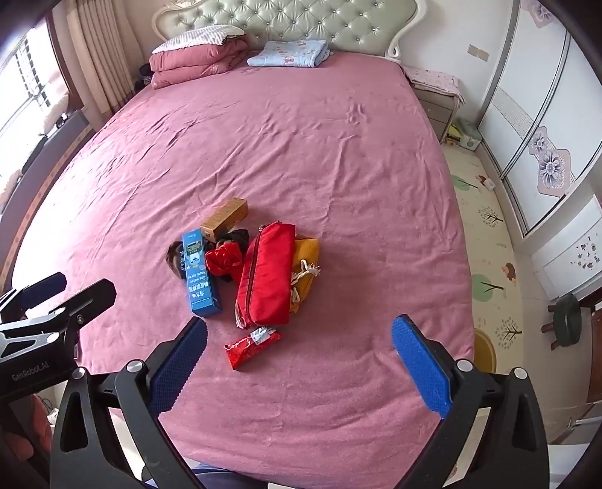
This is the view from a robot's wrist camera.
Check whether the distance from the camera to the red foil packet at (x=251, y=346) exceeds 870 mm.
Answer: No.
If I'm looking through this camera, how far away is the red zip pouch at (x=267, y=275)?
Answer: The red zip pouch at (x=267, y=275) sits about 375 mm away.
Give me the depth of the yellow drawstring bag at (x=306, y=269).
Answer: 377 mm from the camera.
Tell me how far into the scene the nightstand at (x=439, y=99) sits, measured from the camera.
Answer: Approximately 1145 mm.
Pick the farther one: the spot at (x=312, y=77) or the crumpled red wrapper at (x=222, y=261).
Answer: The spot at (x=312, y=77) is farther.
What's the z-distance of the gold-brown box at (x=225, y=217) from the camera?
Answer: That's 453 mm.
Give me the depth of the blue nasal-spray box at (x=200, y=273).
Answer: Roughly 403 mm from the viewpoint.
